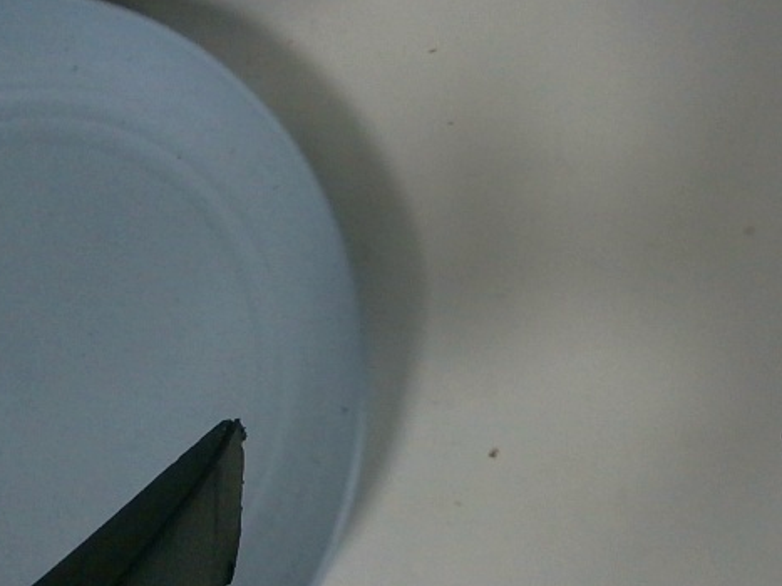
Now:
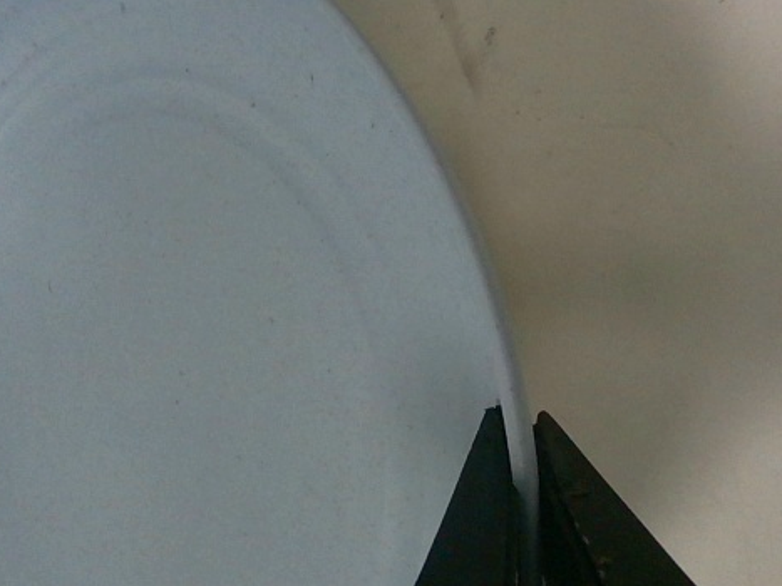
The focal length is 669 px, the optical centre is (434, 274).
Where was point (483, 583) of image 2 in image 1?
on the gripper
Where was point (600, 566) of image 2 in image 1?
on the gripper
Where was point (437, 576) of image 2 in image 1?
on the gripper
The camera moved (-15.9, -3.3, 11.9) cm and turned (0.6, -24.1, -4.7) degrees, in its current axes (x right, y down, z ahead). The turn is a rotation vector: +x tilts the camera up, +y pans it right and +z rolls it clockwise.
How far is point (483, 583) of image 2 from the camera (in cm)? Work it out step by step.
In image 1: it moves with the camera, so can't triangulate
Estimated depth ≈ 7.0 cm
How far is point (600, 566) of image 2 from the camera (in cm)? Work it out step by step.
In image 1: it moves with the camera, so can't triangulate
Estimated depth ≈ 6.9 cm
